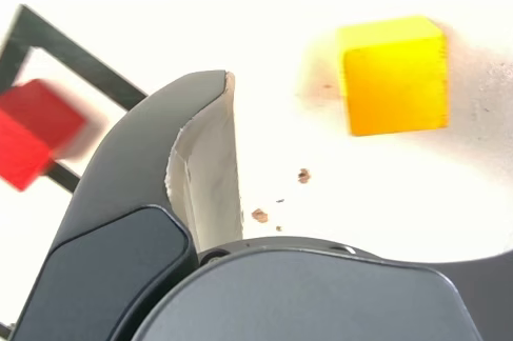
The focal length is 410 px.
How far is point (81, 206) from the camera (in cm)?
7.5
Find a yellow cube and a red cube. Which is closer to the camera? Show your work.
Yellow cube: pixel (394, 59), depth ≈ 15.8 cm
Red cube: pixel (26, 123), depth ≈ 21.3 cm
Compare the depths: 15.8 < 21.3
Closer: yellow cube
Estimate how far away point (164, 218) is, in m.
0.07
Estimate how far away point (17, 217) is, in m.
0.29
